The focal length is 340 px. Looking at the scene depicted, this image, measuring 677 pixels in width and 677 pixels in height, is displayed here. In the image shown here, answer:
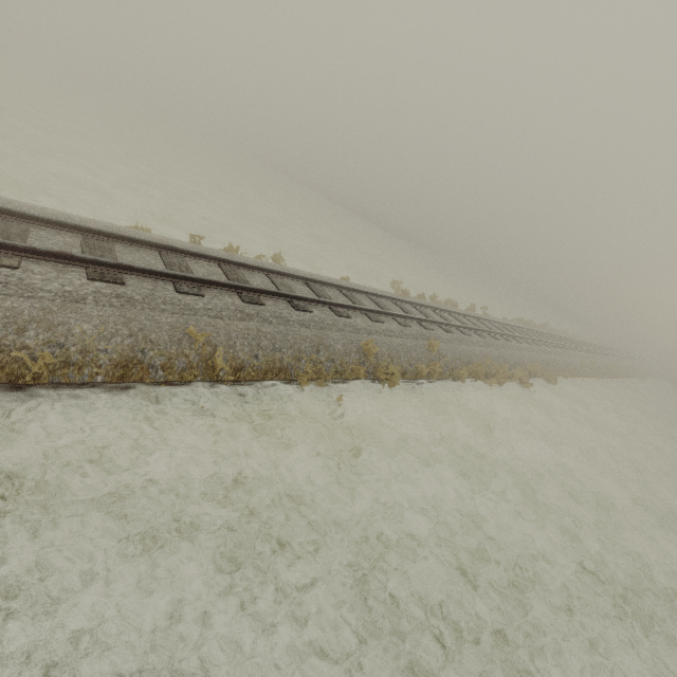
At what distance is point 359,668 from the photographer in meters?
3.90

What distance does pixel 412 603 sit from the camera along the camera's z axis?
4.79 metres

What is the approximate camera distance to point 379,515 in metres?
5.86

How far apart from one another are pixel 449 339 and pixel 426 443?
5.62 m

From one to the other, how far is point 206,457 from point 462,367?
30.3 feet

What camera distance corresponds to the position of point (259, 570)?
4316 mm

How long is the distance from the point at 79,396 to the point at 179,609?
10.3 ft

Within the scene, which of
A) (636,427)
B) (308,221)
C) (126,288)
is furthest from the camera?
(308,221)

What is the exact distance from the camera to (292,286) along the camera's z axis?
10.1 meters

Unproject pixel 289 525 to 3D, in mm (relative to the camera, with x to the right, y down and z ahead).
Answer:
(-729, 2766, 5016)

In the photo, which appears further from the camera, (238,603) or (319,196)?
(319,196)

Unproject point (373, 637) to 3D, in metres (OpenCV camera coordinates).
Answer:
(0.44, 3.74, 4.23)

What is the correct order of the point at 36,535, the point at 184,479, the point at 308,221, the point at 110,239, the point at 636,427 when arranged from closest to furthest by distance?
the point at 36,535 → the point at 184,479 → the point at 110,239 → the point at 636,427 → the point at 308,221

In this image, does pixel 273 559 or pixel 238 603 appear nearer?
pixel 238 603

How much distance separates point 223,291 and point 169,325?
6.50ft

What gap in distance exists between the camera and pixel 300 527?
16.6 ft

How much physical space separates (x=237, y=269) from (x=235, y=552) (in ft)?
22.2

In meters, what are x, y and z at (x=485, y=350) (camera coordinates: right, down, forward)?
(6.09, 0.51, 14.08)

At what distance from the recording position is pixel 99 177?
50.5ft

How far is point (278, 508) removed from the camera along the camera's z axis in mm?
5176

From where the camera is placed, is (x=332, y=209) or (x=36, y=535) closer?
(x=36, y=535)

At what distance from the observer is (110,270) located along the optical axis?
20.5 ft
